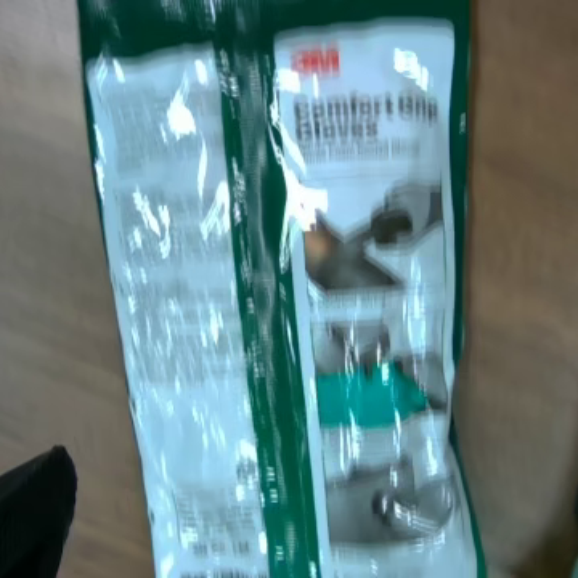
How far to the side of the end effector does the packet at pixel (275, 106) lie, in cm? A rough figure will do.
left: 2 centimeters
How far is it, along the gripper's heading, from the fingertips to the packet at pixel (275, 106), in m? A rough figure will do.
approx. 0.11 meters
